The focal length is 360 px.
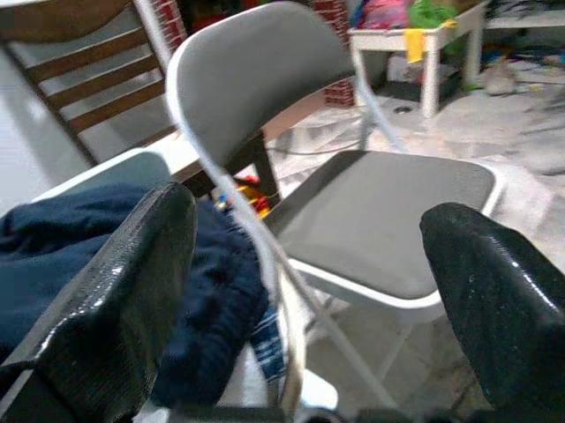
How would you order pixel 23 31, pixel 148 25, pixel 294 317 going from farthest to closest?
pixel 148 25 → pixel 23 31 → pixel 294 317

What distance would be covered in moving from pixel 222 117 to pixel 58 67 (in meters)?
0.747

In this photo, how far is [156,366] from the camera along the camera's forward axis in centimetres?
7.8

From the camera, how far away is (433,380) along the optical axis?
0.802 meters

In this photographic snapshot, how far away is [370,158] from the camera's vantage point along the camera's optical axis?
2.706 ft

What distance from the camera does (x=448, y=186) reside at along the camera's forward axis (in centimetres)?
67.3

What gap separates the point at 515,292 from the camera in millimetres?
64

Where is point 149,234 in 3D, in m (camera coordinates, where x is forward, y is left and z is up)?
(0.072, 0.027, -0.006)

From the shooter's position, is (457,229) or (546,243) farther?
(546,243)

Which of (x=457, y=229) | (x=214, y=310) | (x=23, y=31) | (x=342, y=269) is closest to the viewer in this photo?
(x=457, y=229)

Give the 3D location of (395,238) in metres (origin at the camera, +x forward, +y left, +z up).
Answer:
(0.591, -0.186, -0.051)

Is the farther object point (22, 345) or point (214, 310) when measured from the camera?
point (214, 310)

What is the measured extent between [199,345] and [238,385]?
52 mm

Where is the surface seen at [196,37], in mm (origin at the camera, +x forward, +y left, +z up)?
(590, 144, 282)

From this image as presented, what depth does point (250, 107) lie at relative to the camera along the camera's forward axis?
621 millimetres

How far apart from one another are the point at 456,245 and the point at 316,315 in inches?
21.79

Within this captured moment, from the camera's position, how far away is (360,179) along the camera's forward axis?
0.766 meters

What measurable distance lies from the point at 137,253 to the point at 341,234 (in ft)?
1.915

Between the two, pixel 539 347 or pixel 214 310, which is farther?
pixel 214 310

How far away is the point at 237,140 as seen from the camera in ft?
1.943

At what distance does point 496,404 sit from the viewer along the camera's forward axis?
0.232ft

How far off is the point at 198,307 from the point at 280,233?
443mm

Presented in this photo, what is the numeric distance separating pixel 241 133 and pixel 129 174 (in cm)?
18.8
